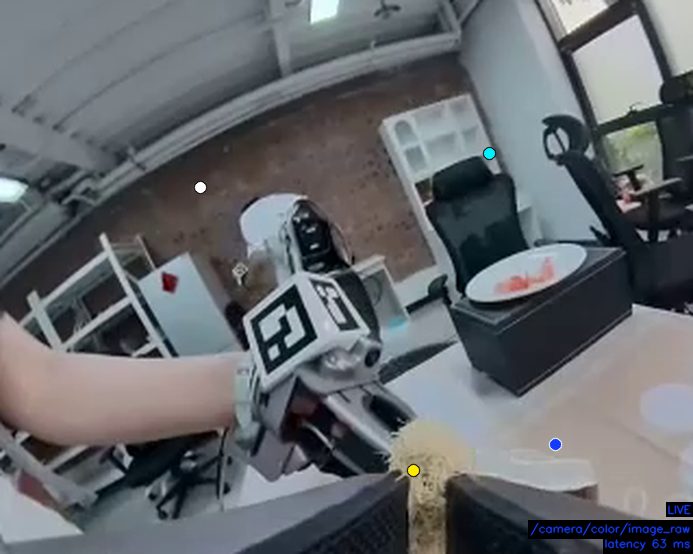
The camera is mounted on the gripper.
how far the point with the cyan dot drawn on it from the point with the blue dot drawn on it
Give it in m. approx 3.53 m
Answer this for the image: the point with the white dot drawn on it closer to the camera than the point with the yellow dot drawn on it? Nope.
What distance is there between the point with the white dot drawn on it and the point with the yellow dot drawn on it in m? Around 3.52 m, point to point.
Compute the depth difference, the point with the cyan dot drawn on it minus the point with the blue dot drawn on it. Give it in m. Roughly 2.93 m.
